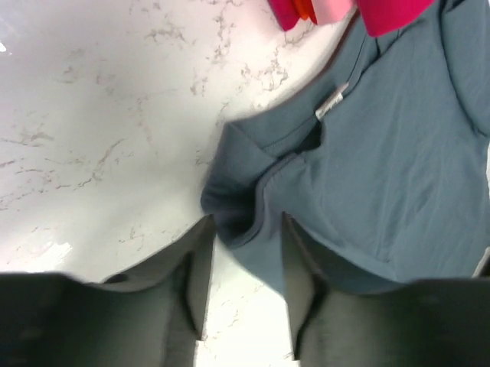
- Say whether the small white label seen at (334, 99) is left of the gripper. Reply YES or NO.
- NO.
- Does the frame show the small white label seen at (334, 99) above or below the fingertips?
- Above.
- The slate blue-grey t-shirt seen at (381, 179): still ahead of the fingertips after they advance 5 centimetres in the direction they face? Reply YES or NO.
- YES.
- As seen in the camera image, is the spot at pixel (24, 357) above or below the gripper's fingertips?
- Below.
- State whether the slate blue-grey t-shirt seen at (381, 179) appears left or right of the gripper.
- Right.
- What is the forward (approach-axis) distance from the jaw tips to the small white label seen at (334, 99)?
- 0.105 metres.
